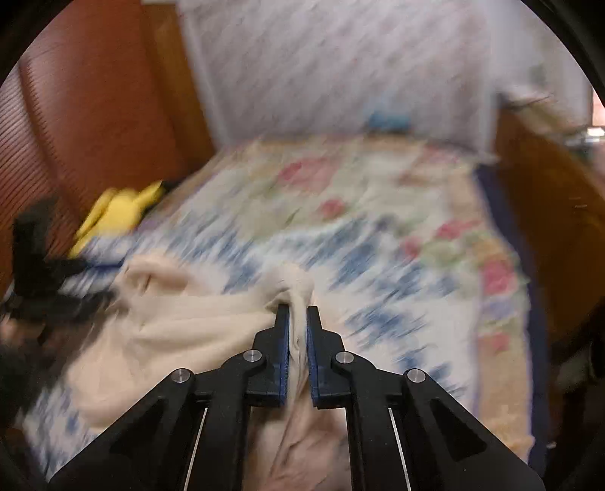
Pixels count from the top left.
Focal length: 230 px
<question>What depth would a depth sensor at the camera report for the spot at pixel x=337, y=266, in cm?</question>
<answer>21.3 centimetres</answer>
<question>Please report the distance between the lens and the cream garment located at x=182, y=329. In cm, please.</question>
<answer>13.8 centimetres</answer>
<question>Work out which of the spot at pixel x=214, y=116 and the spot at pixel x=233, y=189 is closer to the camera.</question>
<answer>the spot at pixel x=233, y=189</answer>
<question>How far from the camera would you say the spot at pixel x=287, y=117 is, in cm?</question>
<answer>175.9 centimetres</answer>
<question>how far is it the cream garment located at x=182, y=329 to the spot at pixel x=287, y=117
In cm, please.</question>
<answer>200.8 centimetres</answer>
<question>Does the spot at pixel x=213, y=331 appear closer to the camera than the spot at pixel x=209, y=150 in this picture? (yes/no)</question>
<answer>yes</answer>
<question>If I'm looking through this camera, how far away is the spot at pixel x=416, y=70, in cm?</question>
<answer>112.3 centimetres</answer>
